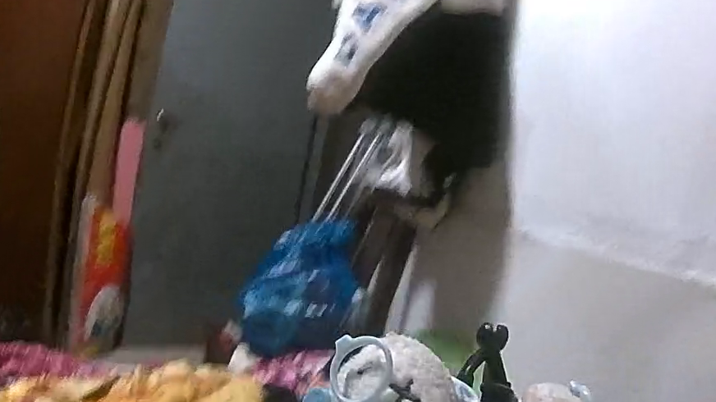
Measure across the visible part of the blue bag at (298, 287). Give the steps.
Physical size: about 33.0 cm
Endpoints: (240, 295), (357, 281)
Size in pixels = sqrt((357 - 240)^2 + (295 - 281)^2) = 118 px
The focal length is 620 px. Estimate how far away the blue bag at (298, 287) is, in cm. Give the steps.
Depth = focal length * physical size / size in pixels = 620 * 33.0 / 118 = 173.4 cm
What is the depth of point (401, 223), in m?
1.725
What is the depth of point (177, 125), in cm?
243.8
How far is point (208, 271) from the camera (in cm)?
264.9
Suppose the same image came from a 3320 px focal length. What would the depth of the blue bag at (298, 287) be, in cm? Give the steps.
Depth = focal length * physical size / size in pixels = 3320 * 33.0 / 118 = 928.5 cm
